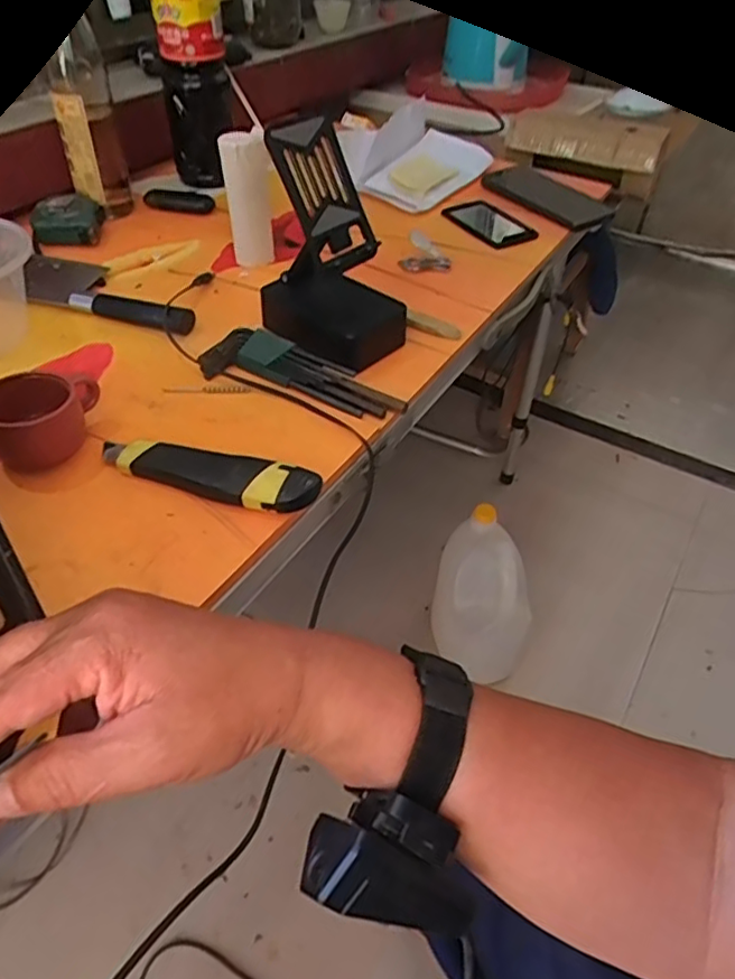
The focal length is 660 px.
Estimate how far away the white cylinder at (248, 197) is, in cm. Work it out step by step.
Edges: (240, 131), (261, 266)
True span across the view ≈ 13.8 cm
Span in pixels = √((261 - 240)² + (266 - 131)²) = 137 px
Distance from the camera = focal length · true span / span in pixels = 660 · 13.8 / 137 = 66.5 cm
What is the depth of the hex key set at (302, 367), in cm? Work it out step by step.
Edges: (202, 353), (407, 406)
True span across the view ≈ 17.7 cm
Span in pixels = √((407 - 202)² + (406 - 353)²) = 212 px
Distance from the camera = focal length · true span / span in pixels = 660 · 17.7 / 212 = 55.1 cm
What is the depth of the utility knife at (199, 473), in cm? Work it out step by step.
Edges: (102, 454), (318, 497)
True span across the view ≈ 15.4 cm
Span in pixels = √((318 - 102)² + (497 - 454)²) = 220 px
Distance from the camera = focal length · true span / span in pixels = 660 · 15.4 / 220 = 46.2 cm
